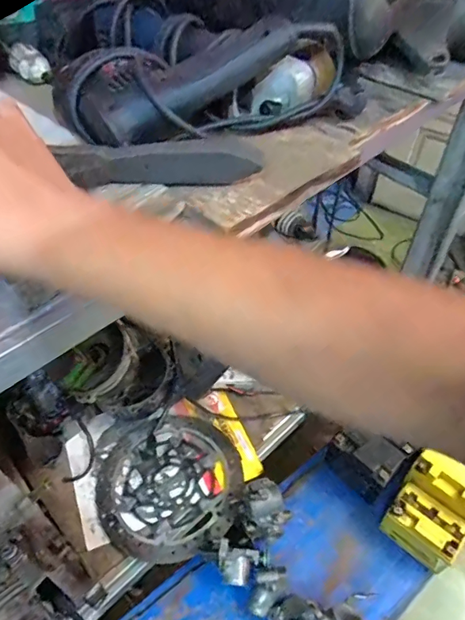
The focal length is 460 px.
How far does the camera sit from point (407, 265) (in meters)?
1.156

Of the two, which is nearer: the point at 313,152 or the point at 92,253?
the point at 92,253

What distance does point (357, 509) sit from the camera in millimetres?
799

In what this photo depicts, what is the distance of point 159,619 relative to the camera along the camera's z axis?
703 mm

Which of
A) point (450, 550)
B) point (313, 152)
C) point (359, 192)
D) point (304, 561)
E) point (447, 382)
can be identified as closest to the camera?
point (447, 382)

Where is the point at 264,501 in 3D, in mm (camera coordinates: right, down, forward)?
(50, 300, 716)

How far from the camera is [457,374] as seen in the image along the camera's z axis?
0.220 meters

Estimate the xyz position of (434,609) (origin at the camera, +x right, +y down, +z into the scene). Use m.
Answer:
(0.478, 0.708, 1.082)

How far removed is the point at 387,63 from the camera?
21.89 inches

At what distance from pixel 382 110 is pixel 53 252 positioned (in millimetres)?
408

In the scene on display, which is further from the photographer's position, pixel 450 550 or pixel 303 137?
pixel 450 550

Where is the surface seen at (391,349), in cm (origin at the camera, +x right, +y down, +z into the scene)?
(7.8, 1.9, 22.5)

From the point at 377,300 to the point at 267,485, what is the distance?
585mm

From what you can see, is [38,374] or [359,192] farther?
[359,192]

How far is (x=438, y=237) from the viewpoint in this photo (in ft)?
3.349

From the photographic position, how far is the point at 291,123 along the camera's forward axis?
1.509 ft

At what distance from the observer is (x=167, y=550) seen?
28.61 inches

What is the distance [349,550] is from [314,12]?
793 mm

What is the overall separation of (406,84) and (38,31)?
45.8cm

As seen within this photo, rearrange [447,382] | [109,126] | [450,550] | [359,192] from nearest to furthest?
1. [447,382]
2. [109,126]
3. [450,550]
4. [359,192]

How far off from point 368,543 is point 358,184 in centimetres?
171.4

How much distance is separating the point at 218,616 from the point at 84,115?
712 mm

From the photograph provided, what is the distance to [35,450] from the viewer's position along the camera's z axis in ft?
2.548
